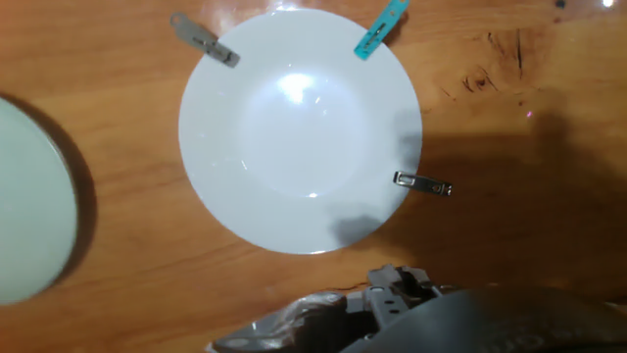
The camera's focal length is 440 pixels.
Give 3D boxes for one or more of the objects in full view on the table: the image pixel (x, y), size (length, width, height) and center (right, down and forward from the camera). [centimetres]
white plate: [299, 146]; [19.8, 19.7, 3.2]; [-1.1, -3.4, 39.1] cm

